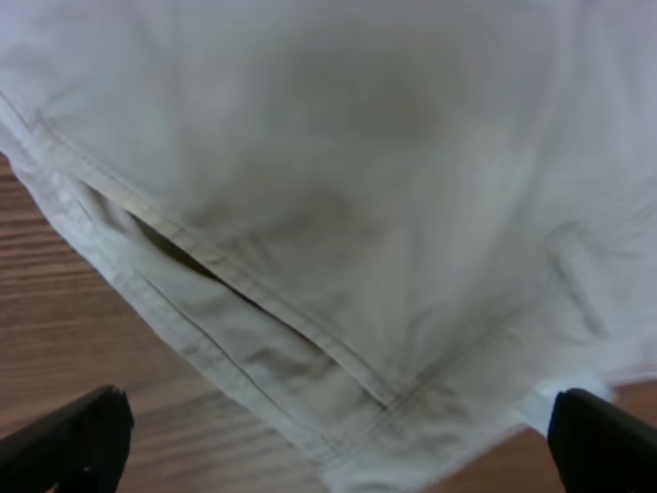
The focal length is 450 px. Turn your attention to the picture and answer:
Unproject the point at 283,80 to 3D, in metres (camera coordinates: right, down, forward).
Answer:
(-0.016, -0.057, 0.156)

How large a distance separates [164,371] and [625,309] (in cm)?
19.6

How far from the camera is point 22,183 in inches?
6.36

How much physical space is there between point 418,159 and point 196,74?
0.083 meters

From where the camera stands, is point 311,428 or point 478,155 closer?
point 478,155

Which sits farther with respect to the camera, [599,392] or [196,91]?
[599,392]

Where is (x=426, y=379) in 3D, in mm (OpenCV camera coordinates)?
(43, 58, 195)

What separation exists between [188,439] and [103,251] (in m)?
0.088

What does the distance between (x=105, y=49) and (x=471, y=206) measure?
14.0 cm

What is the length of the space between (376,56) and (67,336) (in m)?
0.158

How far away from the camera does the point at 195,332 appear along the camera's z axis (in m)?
0.182

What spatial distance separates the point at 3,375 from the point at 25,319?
2.7cm

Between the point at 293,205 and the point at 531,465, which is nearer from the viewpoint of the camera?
the point at 293,205

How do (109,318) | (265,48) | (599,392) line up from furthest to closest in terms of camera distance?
(599,392) > (109,318) > (265,48)

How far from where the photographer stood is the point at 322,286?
17.9 centimetres

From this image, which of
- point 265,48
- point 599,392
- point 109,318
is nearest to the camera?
point 265,48

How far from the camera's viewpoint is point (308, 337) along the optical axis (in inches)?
7.28

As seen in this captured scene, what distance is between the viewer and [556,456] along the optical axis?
93 millimetres

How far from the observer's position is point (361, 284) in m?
0.180

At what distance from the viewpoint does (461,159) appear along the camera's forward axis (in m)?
0.167

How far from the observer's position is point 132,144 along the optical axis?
0.160m

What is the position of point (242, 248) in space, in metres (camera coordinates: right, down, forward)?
(-0.032, 0.001, 0.173)

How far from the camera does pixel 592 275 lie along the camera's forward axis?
0.605 feet
